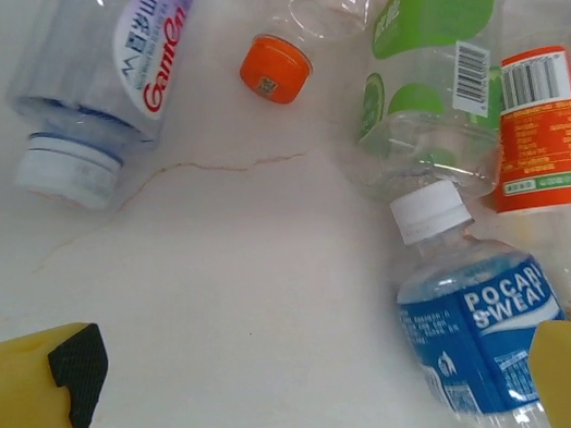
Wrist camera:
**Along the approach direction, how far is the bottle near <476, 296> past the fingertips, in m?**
0.06 m.

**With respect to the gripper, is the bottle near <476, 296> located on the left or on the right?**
Right.

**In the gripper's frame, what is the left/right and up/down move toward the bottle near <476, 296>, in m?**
Right 0.06 m, then down 0.03 m.

